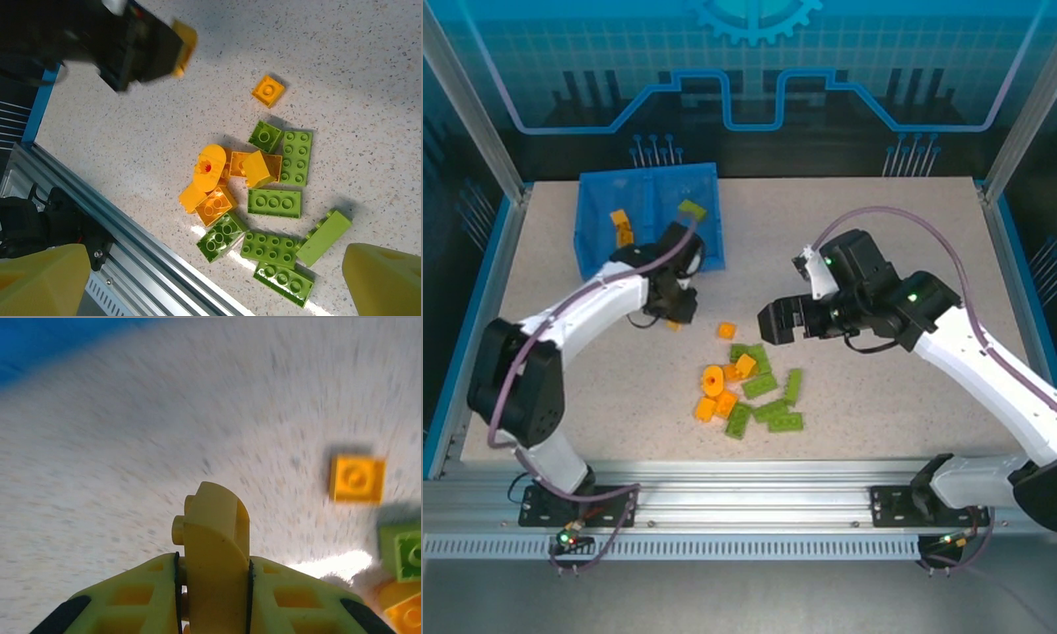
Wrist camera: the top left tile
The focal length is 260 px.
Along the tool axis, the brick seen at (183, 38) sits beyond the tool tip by 21 cm.
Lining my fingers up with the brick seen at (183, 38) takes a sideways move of 3 cm to the left.
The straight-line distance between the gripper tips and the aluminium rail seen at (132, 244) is 37 cm.
